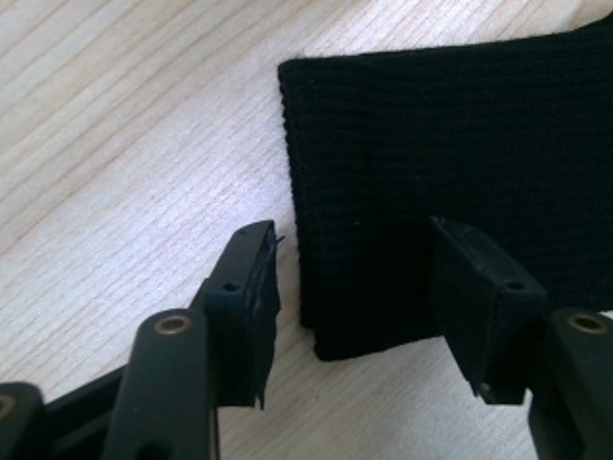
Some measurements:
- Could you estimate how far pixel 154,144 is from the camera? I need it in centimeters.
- Approx. 11.8 centimeters
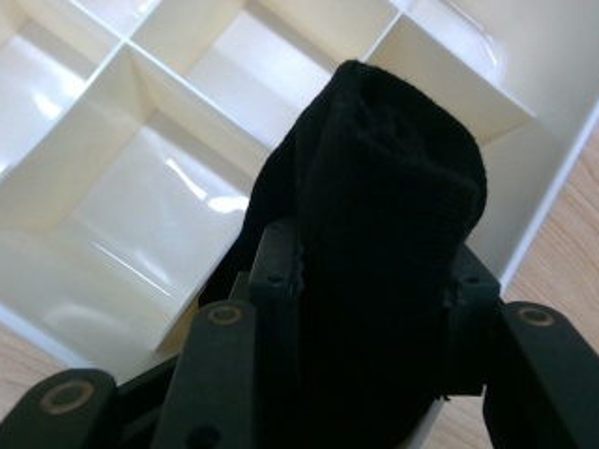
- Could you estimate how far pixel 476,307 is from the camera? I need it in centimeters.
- Approx. 7.1 centimeters
